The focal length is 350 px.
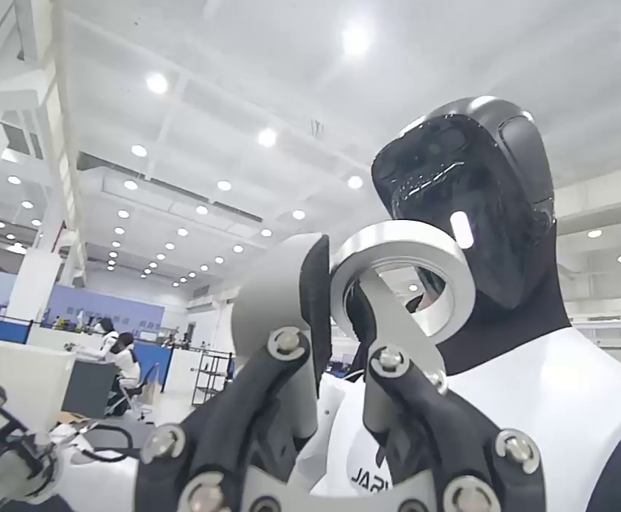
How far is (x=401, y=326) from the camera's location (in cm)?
10.5

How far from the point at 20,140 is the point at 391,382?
298.24 inches

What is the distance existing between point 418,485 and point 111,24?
588.8 centimetres

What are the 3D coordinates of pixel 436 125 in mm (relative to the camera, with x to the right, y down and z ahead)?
(117, -122, 321)

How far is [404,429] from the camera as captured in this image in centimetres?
8.0

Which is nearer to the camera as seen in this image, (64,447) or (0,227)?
(64,447)

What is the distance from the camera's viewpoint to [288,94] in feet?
16.343

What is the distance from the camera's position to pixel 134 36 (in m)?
4.592

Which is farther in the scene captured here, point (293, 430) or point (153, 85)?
point (153, 85)

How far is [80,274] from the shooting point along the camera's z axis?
7615 millimetres

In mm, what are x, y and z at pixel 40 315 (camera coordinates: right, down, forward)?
(-4746, 1033, 6268)

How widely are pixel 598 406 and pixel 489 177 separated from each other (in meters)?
0.205

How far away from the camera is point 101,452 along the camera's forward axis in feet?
1.677

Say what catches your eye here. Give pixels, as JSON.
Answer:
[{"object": "metal ring", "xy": [395, 238]}]

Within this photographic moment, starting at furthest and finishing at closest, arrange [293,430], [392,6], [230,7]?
[230,7] > [392,6] > [293,430]

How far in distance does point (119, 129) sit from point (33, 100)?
4.622ft

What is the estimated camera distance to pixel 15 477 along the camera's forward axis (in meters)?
0.392

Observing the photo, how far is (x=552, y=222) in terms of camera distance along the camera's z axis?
0.329 meters
